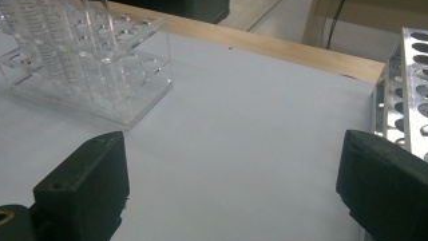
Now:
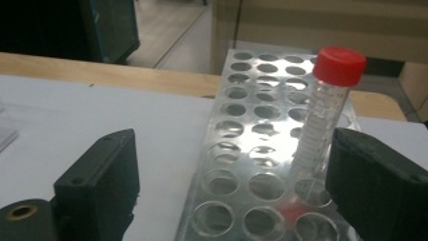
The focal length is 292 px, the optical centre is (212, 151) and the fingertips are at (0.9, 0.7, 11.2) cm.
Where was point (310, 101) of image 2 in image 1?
out of view
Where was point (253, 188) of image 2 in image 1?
out of view
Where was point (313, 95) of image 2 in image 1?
out of view
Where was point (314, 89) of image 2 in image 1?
out of view
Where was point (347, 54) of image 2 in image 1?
out of view
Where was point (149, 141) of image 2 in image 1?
[294, 112]
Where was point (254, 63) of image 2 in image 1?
out of view
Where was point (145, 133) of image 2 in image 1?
[289, 103]
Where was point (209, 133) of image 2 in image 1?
[411, 113]
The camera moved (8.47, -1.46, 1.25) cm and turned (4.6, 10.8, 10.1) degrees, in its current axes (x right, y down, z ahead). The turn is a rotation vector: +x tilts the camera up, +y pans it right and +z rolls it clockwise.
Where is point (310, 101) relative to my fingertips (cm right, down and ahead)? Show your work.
Same point in image 1: out of view, so can't triangulate
Depth ≈ 14.4 cm
Right of the camera = (x − centre x) × depth / focal length = (310 − 212) × 14.4 / 292 = 4.8 cm
Down from the camera = (y − centre y) × depth / focal length = (101 − 151) × 14.4 / 292 = -2.5 cm
Offset = (right, down, depth) − fingertips = (4.8, -2.5, 14.4) − (0.9, 0.7, 11.2) = (3.9, -3.2, 3.2) cm
Would the fingertips close on that exact spot? no
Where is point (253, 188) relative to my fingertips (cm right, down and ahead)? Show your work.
Same point in image 1: out of view, so can't triangulate
Depth ≈ 15.0 cm
Right of the camera = (x − centre x) × depth / focal length = (253 − 212) × 15.0 / 292 = 2.1 cm
Down from the camera = (y − centre y) × depth / focal length = (188 − 151) × 15.0 / 292 = 1.9 cm
Offset = (right, down, depth) − fingertips = (2.1, 1.9, 15.0) − (0.9, 0.7, 11.2) = (1.2, 1.2, 3.8) cm
Would the fingertips close on that exact spot? no
